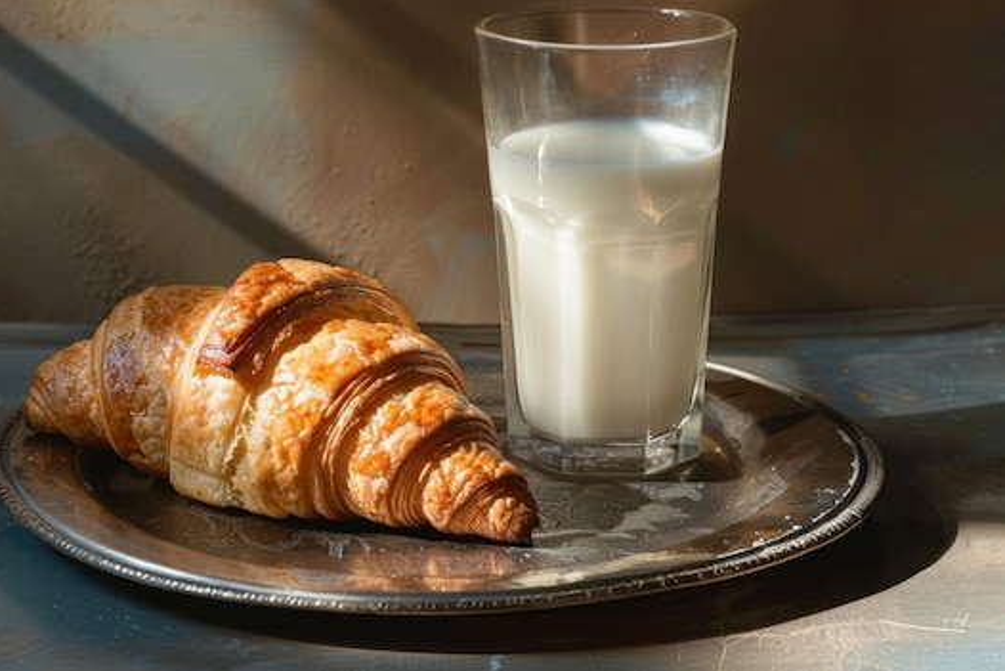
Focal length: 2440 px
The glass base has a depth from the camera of 78.0 cm.
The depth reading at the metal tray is 70.5 cm.
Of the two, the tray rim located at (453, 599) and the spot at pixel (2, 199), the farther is the spot at pixel (2, 199).
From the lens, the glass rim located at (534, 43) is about 74.8 cm away.
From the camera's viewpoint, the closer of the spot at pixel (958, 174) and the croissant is the croissant.
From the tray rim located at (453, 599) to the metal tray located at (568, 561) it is 5.1 cm.
